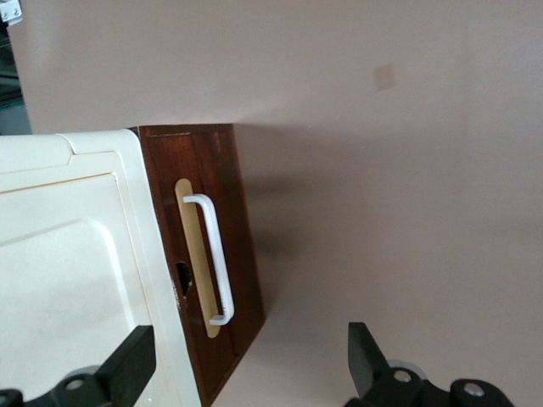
- Lateral offset direction of the handle at (202, 199) relative to the TCP: left or right? Use a full sentence.
- The lateral correction needed for the handle at (202, 199) is to the left.
- What is the remaining forward travel for the fingers to reach the handle at (202, 199)? Use a full sentence.
- Along the gripper's pointing direction, the handle at (202, 199) lies ahead of the fingertips by 22.5 centimeters.
